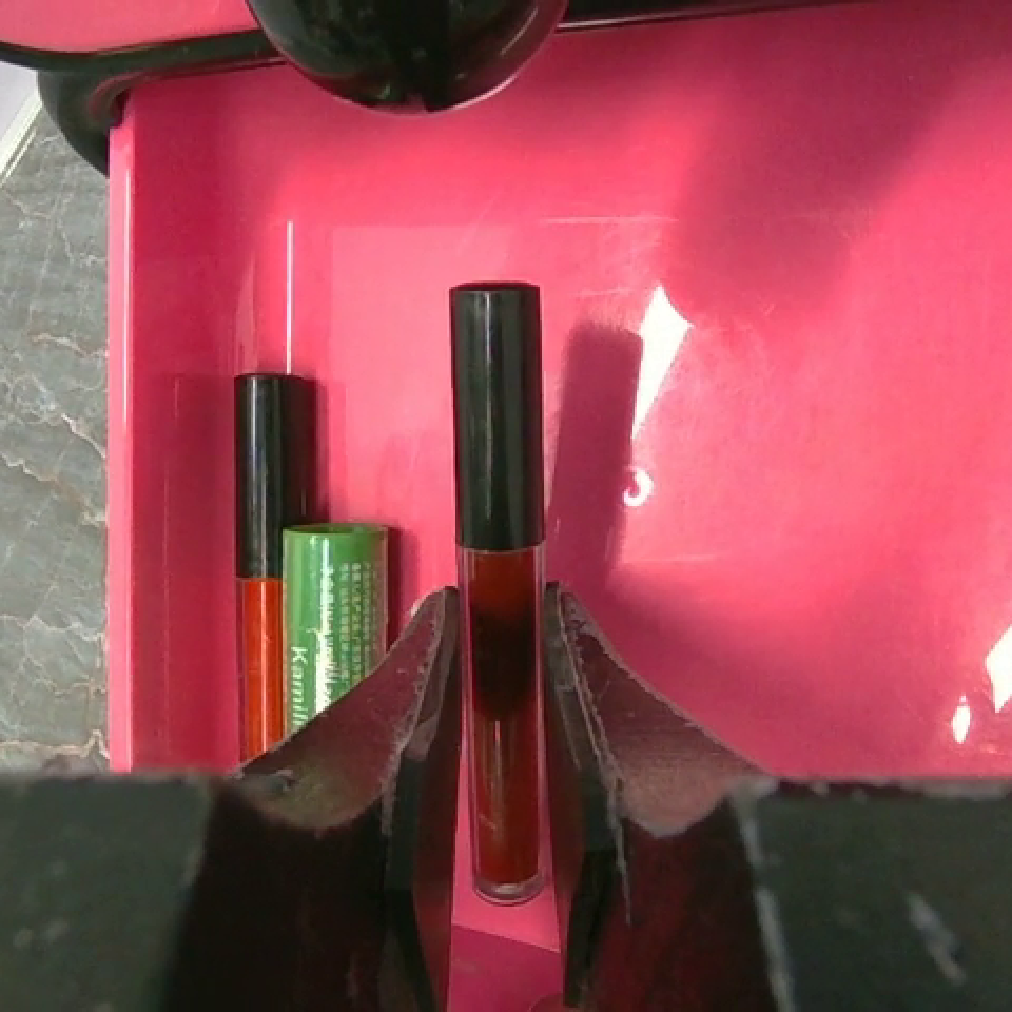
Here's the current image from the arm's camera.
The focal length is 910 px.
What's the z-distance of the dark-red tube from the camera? It's roughly 13.4 centimeters from the lens.
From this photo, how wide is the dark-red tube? 1.2 centimeters wide.
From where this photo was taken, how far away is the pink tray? Estimated at 13.7 centimeters.
